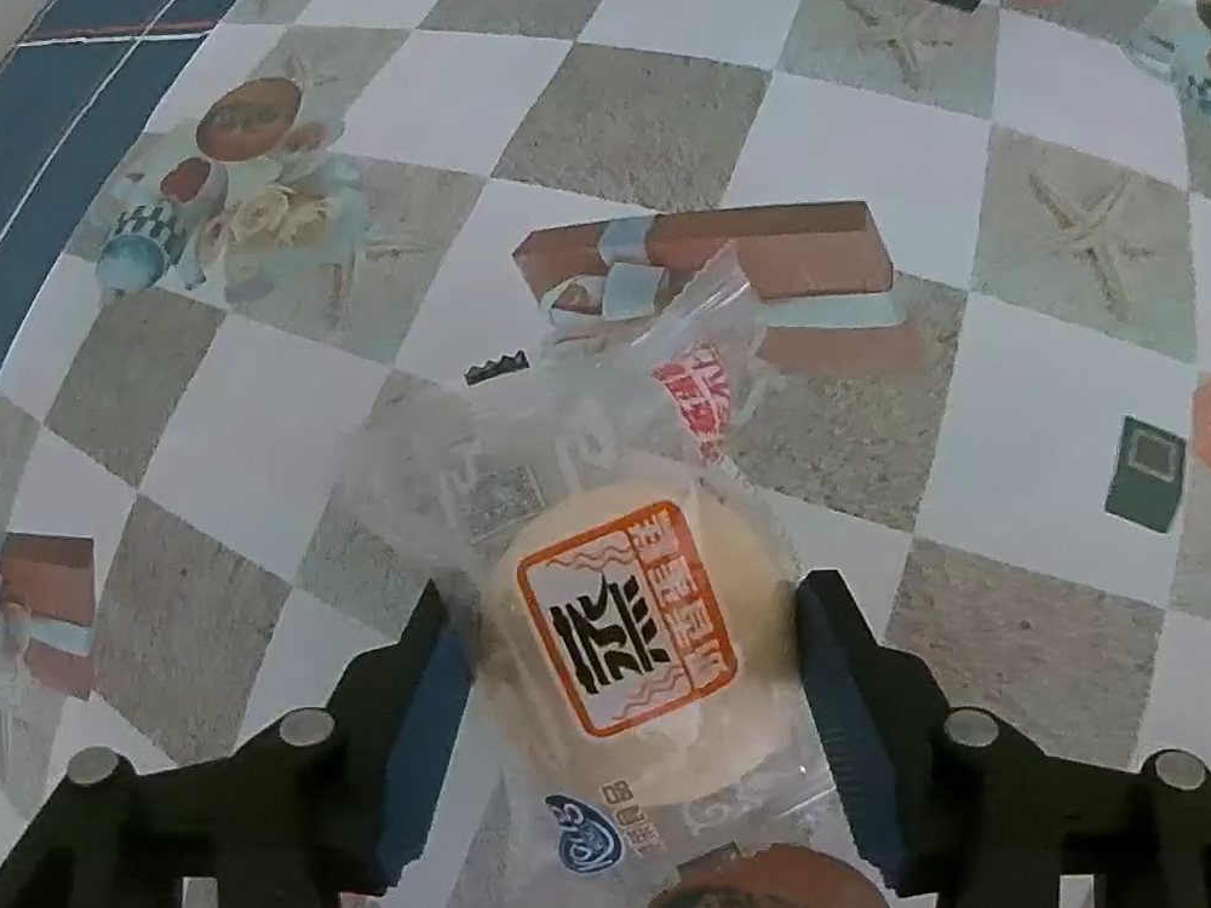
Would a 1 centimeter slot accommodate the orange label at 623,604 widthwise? No
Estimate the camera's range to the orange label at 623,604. 4 inches
